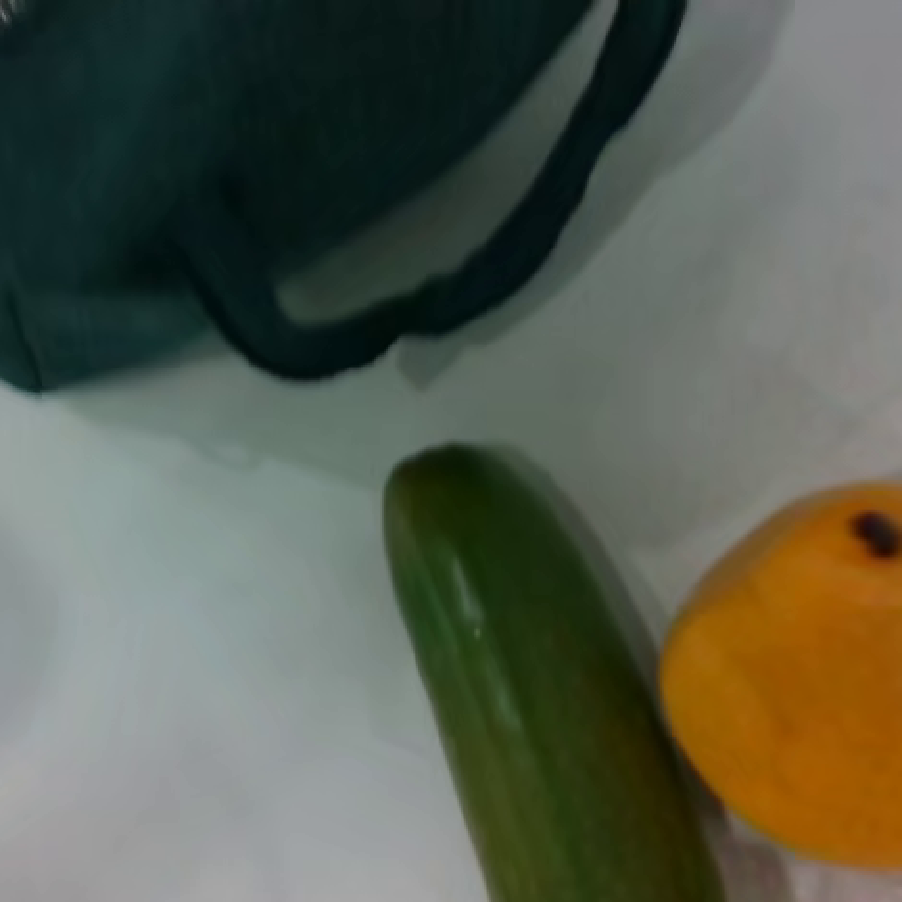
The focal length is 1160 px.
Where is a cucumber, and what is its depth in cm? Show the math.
Pixel: (582, 820)
Edges: (439, 729), (636, 668)
Apparent size = √((636 − 439)² + (729 − 668)²) = 206 px
Physical size ≈ 4.6 cm
Distance from the camera = focal length × physical size ÷ apparent size = 1160 × 4.6 ÷ 206 = 25.9 cm
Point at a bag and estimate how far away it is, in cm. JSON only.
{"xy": [75, 183], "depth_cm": 21.4}
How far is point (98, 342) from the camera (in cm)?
29.6
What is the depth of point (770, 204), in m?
0.300
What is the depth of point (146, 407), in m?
0.368
